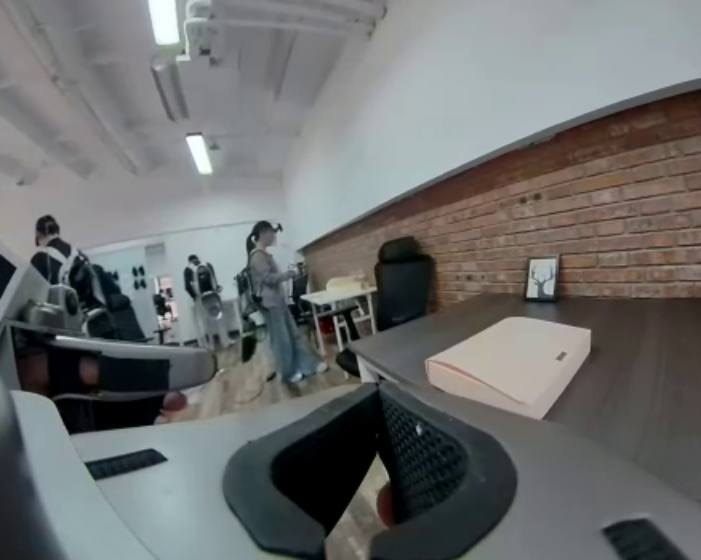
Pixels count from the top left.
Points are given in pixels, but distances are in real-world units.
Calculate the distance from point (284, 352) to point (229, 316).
approximately 252.7 cm
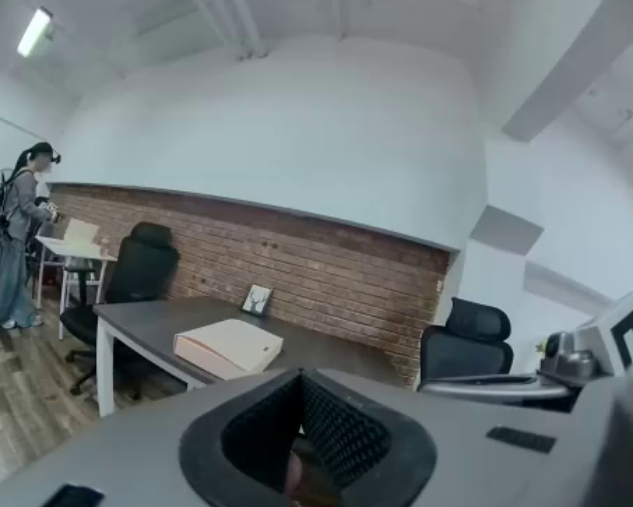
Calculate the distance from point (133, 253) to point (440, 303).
approximately 208.9 cm
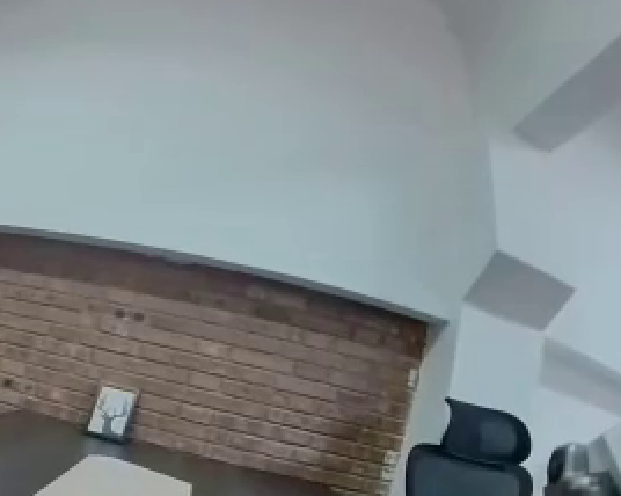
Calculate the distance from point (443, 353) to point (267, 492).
approximately 74.7 cm
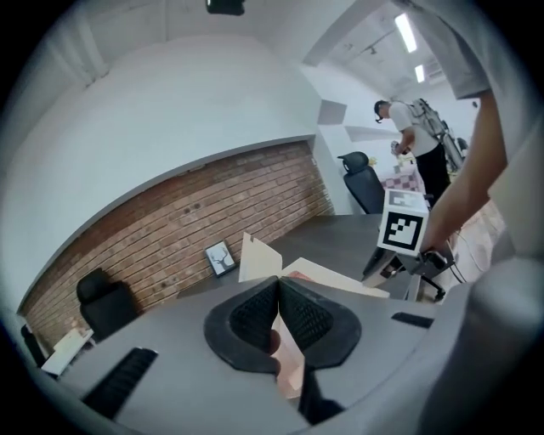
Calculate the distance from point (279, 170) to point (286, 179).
approximately 9.3 cm
